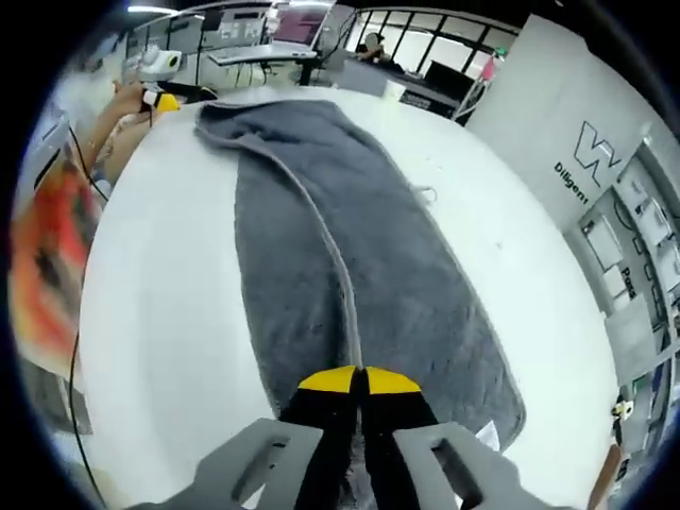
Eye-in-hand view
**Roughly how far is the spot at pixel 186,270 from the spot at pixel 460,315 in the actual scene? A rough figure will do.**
Roughly 281 mm in a straight line.

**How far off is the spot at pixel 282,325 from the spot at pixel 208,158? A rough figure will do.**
Approximately 270 mm.

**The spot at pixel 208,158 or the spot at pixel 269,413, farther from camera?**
The spot at pixel 208,158 sits farther back.

